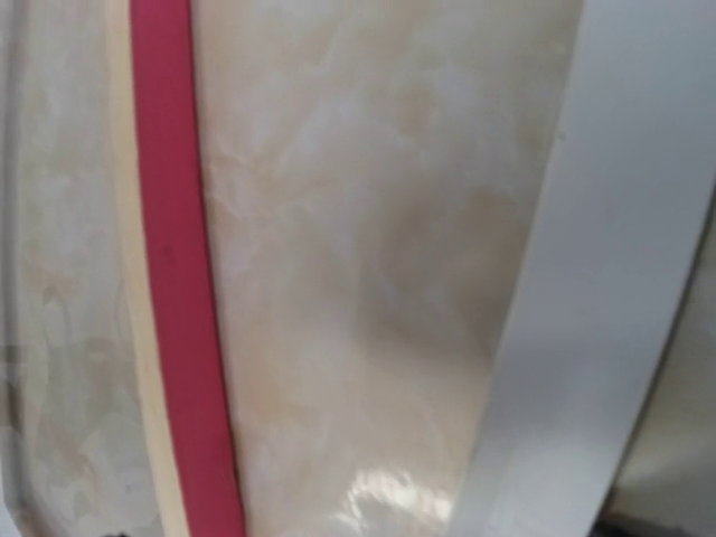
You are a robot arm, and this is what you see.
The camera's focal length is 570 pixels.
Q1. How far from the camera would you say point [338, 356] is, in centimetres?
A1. 12.9 centimetres

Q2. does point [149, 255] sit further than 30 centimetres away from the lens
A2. Nope

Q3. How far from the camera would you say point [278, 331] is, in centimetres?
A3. 14.2 centimetres

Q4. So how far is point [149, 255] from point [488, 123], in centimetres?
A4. 9.0 centimetres

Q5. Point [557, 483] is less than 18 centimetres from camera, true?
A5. Yep

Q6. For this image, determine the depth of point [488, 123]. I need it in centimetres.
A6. 10.0 centimetres

